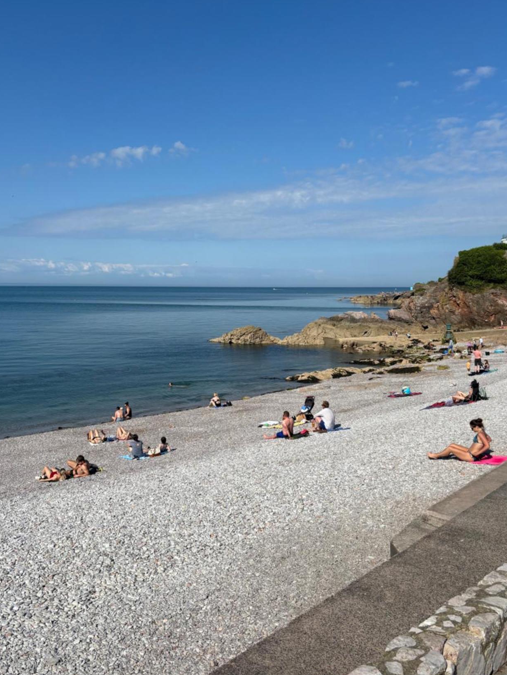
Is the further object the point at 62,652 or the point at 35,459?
the point at 35,459

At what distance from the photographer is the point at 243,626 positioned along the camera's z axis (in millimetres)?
6580

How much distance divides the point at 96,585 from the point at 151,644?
1740 mm

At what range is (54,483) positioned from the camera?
15235 mm

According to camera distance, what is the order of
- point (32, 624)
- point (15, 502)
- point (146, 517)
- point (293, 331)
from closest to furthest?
point (32, 624) → point (146, 517) → point (15, 502) → point (293, 331)

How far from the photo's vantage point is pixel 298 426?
19.3 m

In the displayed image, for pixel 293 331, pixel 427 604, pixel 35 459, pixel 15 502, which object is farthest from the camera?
pixel 293 331

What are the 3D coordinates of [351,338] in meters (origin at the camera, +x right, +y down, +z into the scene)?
(10.81, 0.14, 58.55)

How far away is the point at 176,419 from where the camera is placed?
2524 centimetres

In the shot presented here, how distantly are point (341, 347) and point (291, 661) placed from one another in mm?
50679

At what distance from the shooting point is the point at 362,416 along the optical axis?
68.4 ft

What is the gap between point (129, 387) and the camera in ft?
114

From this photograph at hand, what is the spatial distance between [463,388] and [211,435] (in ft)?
44.5

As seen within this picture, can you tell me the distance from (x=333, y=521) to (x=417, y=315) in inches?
2382

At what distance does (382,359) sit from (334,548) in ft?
123

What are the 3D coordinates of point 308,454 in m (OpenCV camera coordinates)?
(1.50, 3.18, 14.42)

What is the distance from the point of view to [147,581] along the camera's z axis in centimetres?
773

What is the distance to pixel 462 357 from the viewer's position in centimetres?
4052

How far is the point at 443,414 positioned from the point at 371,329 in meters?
41.8

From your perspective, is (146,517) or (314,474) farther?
(314,474)

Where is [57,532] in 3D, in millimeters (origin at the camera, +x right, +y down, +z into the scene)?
(-3505, 3494, 9760)

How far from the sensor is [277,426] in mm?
20258

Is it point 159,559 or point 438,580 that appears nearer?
point 438,580
